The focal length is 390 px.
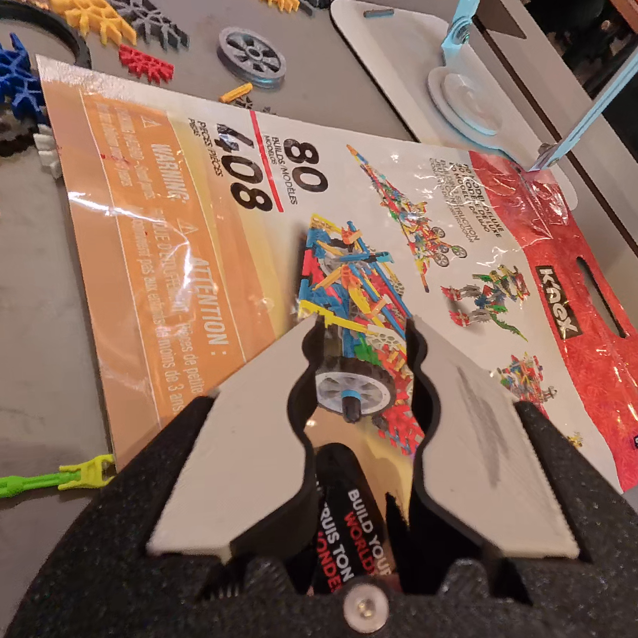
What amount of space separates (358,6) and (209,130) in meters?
0.22

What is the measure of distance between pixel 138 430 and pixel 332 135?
0.20 meters

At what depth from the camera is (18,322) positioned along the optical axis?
14.1 cm

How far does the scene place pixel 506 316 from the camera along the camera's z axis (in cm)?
22.6

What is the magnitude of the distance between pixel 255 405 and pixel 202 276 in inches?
3.00

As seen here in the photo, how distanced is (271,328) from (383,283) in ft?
0.24

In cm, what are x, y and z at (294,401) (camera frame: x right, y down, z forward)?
(-0.5, 2.1, 9.5)

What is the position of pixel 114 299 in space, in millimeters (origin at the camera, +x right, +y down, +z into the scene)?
(-68, -5, 143)

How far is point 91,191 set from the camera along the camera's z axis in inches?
6.12

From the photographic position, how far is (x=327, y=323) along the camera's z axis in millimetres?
179

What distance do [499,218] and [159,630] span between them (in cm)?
28.9

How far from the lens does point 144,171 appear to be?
0.17 meters

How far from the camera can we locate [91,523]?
0.221ft

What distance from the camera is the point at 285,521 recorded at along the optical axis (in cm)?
6.5

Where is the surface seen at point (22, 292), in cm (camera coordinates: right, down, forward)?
(-9.8, -0.7, 14.7)

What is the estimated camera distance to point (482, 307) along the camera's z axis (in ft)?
0.73

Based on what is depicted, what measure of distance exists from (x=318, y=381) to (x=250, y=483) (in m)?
0.09

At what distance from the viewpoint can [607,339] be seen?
0.829ft
